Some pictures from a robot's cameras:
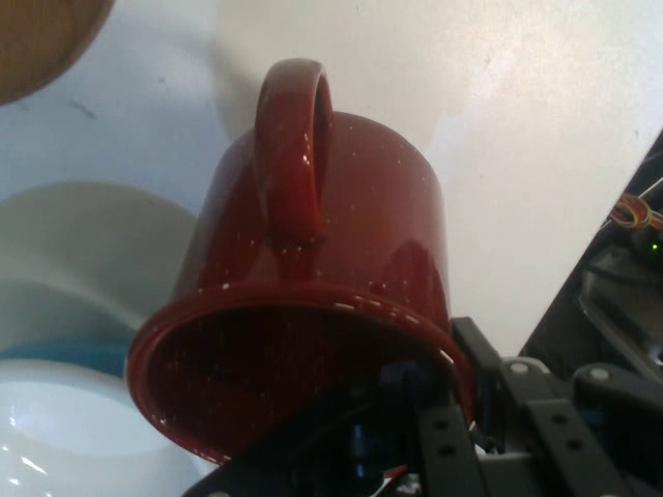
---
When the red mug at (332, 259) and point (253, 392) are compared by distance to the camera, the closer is the red mug at (332, 259).
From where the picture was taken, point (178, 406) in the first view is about 18.0 centimetres away.
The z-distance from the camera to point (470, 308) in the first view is 31.2 centimetres.
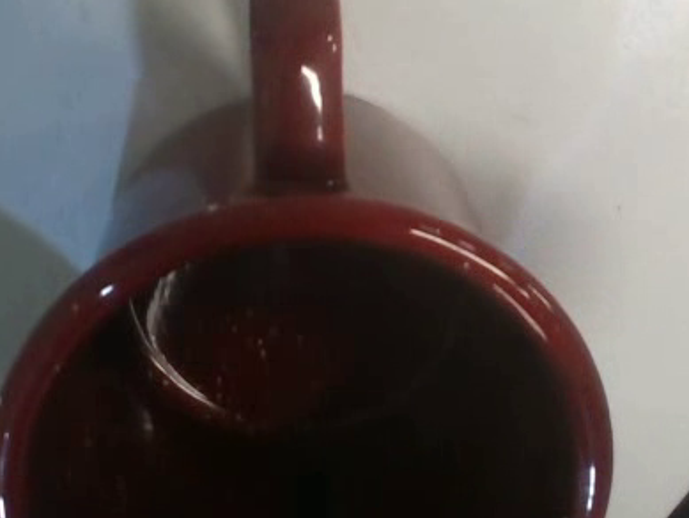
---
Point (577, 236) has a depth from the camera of 25.5 centimetres.
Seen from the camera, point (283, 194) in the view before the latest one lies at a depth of 13.6 centimetres.
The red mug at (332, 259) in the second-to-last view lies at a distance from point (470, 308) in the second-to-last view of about 18.9 centimetres.
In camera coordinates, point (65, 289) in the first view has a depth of 29.0 centimetres.
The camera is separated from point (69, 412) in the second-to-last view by 31.0 centimetres.
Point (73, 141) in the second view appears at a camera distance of 23.5 centimetres.
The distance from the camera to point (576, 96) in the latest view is 24.1 centimetres.
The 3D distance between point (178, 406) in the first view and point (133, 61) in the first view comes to 14.9 centimetres.
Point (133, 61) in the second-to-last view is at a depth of 25.8 centimetres.
